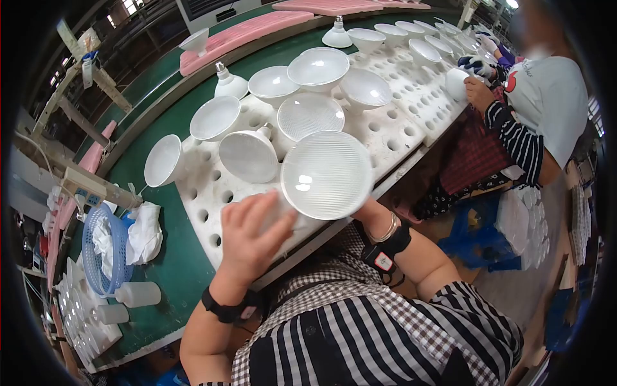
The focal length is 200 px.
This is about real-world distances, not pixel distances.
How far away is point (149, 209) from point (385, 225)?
0.527 m

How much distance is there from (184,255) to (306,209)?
33.6 cm

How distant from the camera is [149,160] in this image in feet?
1.052

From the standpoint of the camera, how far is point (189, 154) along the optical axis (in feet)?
1.329

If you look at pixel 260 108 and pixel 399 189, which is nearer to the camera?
pixel 260 108

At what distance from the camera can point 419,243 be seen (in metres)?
0.299

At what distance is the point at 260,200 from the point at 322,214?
0.265 ft

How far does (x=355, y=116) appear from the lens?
43.1 centimetres

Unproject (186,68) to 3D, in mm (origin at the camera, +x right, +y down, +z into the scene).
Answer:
(-412, -419, 474)

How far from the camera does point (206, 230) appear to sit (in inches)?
14.17

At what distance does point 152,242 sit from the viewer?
1.129ft

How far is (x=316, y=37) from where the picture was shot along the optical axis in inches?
23.95

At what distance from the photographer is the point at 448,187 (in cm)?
60.9

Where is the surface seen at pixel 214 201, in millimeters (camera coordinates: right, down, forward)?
(-193, 20, 375)

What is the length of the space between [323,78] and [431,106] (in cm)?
33.6

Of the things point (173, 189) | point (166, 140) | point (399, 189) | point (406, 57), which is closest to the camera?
point (166, 140)

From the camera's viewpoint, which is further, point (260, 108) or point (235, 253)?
point (260, 108)

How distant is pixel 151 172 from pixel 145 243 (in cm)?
17.3

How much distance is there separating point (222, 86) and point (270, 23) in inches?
13.37

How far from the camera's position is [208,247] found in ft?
1.133

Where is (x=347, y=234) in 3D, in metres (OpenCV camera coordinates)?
(0.118, 0.130, 0.581)

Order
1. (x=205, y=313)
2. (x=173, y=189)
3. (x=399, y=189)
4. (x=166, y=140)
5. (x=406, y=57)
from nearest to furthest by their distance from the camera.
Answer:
(x=205, y=313) < (x=166, y=140) < (x=173, y=189) < (x=406, y=57) < (x=399, y=189)

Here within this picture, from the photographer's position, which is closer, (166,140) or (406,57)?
(166,140)
